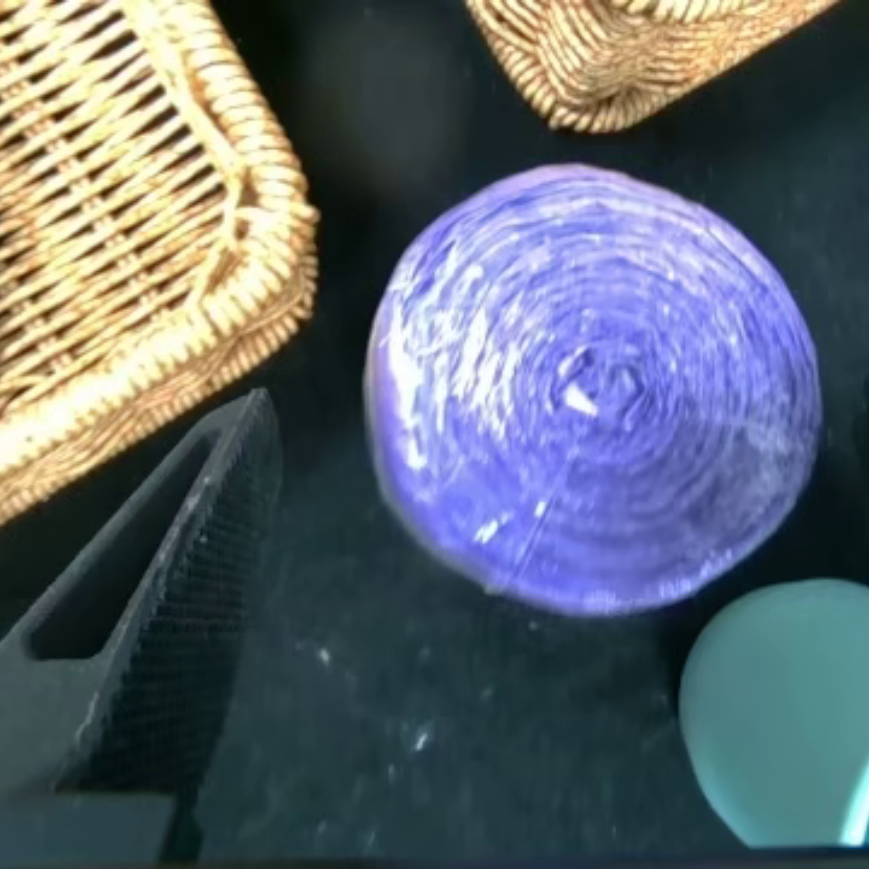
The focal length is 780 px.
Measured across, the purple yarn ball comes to 6 cm.
